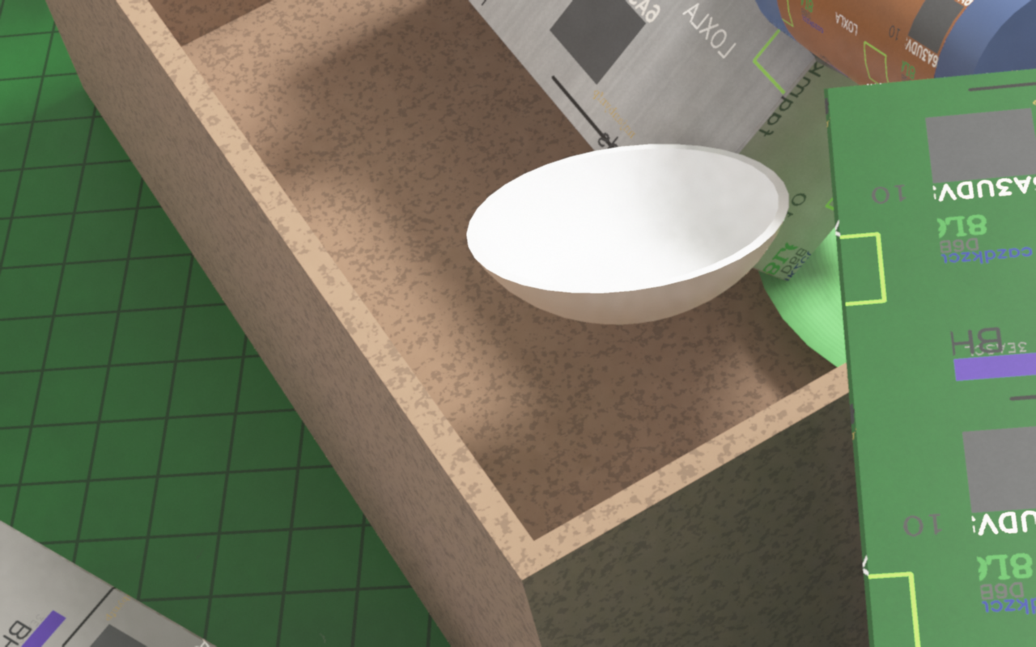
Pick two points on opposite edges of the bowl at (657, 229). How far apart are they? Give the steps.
Physical size ≈ 9.0 cm
Opposite edges: (477, 259), (787, 209)
Apparent size = √((787 - 477)² + (259 - 209)²) = 314 px
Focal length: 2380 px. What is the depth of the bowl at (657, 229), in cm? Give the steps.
Distance = focal length · physical size / apparent size = 2380 · 9.0 / 314 = 68.2 cm
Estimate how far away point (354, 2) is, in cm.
91.8
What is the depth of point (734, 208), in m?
0.71
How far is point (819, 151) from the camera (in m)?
0.74
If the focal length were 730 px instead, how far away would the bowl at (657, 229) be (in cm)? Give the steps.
Distance = focal length · physical size / apparent size = 730 · 9.0 / 314 = 20.9 cm
